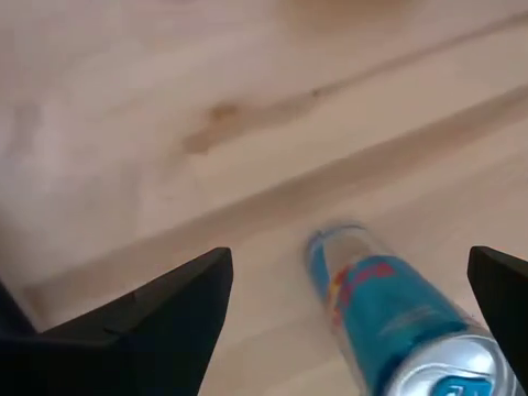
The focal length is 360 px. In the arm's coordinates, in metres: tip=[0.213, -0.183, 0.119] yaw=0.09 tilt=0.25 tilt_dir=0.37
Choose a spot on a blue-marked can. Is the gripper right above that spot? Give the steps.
Blue-marked can: pixel (419, 351)
Where the gripper would land: (285, 178)
Error right in the picture ≈ 0.027 m
Error up in the picture ≈ -0.037 m
Picture right, in the arm's axes = (cos(yaw), sin(yaw)) = (cos(0.09), sin(0.09)) = (0.996, 0.090)
Picture up, in the arm's axes = (-sin(yaw), cos(yaw)) = (-0.090, 0.996)
Move = error right * picture right + error up * picture up = 0.027 * (0.996, 0.090) + (-0.037) * (-0.090, 0.996) = (0.030, -0.034) m
Goal = tip + move = (0.213, -0.183) + (0.030, -0.034) = (0.243, -0.217) m
Length of the move = sqrt(0.030^2 + (-0.034)^2) = 0.045 m
Lined up (within 0.02 m)? 0.045 >= 0.02, so no
